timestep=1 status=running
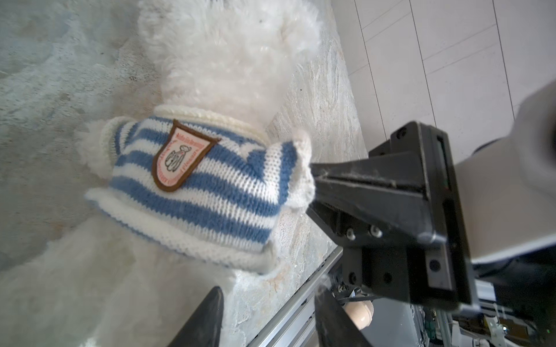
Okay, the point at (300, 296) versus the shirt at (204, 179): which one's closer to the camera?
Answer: The shirt at (204, 179).
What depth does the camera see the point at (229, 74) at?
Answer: 5.5 inches.
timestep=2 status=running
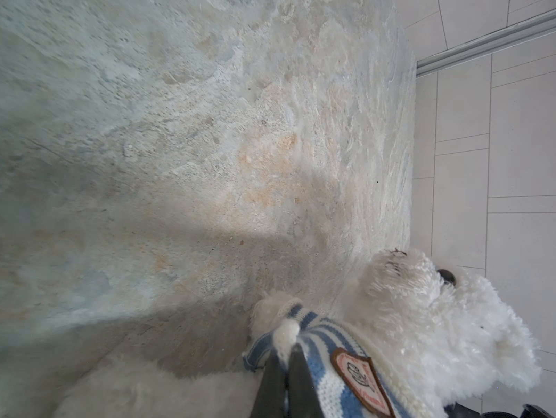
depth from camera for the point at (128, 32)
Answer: 5.7 inches.
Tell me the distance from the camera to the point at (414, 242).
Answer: 27.4 inches.
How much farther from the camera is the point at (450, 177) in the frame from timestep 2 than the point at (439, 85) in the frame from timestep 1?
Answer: 4.1 inches.
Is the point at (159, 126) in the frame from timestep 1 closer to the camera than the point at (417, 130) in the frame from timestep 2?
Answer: Yes.
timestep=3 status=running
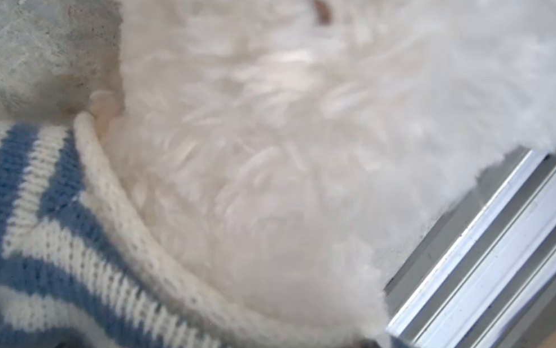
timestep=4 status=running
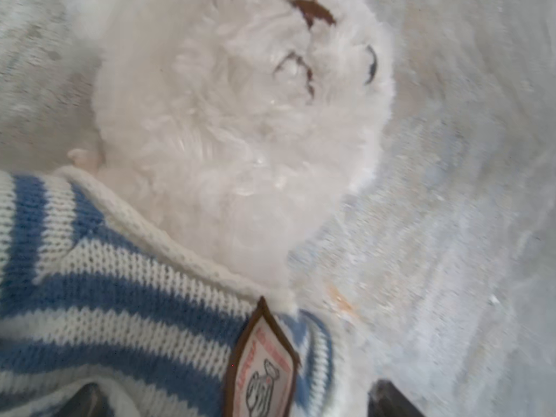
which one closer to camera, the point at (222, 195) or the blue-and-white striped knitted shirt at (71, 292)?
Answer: The blue-and-white striped knitted shirt at (71, 292).
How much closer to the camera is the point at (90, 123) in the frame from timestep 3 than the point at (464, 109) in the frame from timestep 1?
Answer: 17.5 inches.
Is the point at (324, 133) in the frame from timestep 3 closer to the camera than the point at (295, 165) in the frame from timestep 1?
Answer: Yes.
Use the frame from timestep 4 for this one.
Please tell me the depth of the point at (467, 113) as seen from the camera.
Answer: 11.2 inches.
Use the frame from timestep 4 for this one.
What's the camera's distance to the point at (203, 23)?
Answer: 4.6 inches.
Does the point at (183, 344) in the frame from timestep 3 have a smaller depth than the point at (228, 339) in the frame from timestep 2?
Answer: Yes.
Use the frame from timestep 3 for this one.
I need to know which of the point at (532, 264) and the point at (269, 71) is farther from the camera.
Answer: The point at (532, 264).
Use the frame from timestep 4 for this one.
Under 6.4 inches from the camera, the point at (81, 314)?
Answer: Yes.
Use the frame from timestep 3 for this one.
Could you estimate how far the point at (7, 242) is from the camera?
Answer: 3.1 inches.
